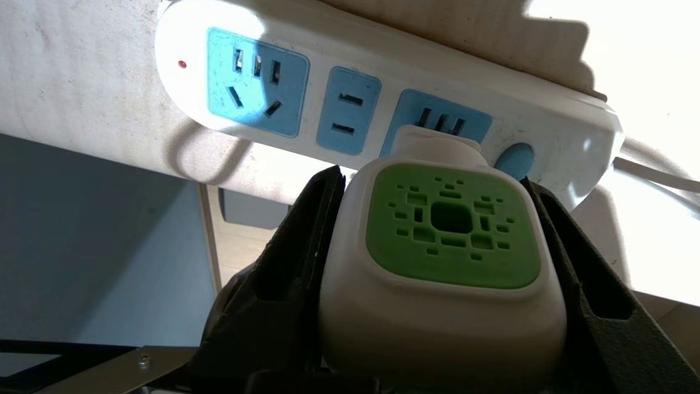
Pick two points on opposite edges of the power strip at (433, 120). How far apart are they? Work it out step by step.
Real span ≈ 17.8 cm
Endpoints: (157, 28), (600, 176)
Span in pixels = √((600 - 157)² + (176 - 28)²) = 467 px
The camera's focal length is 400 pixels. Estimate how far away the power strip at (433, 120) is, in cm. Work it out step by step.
Depth = focal length × real span / span in pixels = 400 × 17.8 / 467 = 15.2 cm
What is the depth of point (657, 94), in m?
0.17
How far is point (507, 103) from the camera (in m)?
0.15
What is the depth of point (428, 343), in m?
0.07
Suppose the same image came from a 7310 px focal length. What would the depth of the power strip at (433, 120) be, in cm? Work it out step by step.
Depth = focal length × real span / span in pixels = 7310 × 17.8 / 467 = 278.6 cm
